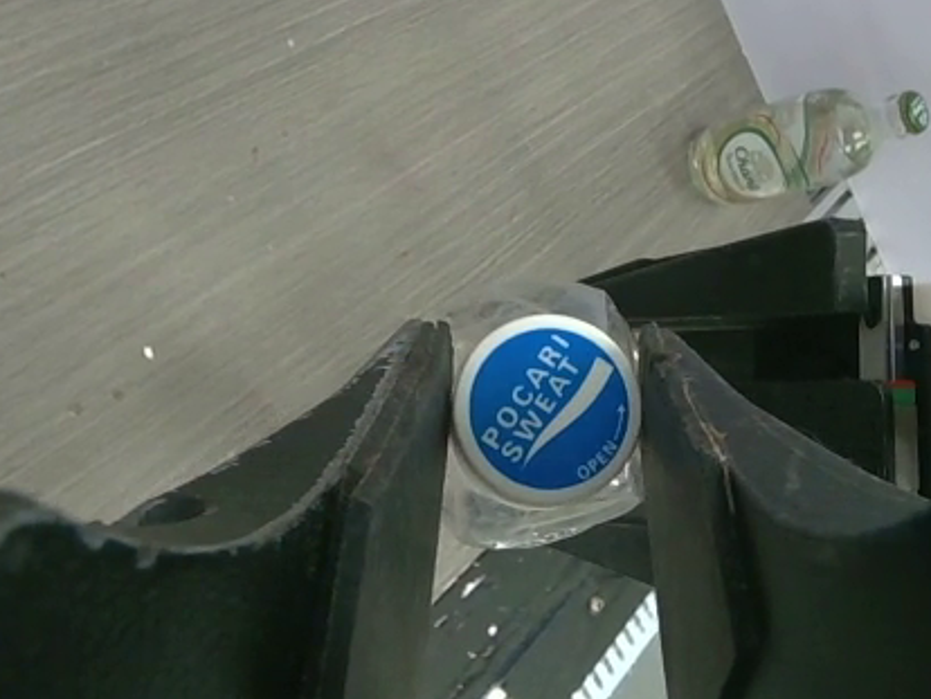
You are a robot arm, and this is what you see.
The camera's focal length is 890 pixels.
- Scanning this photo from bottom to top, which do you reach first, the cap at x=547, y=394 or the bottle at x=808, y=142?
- The cap.
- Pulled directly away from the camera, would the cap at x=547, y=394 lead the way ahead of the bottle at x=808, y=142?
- No.
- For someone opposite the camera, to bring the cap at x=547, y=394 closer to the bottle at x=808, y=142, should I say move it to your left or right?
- Left.
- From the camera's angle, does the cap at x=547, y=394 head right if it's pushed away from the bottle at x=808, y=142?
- No.
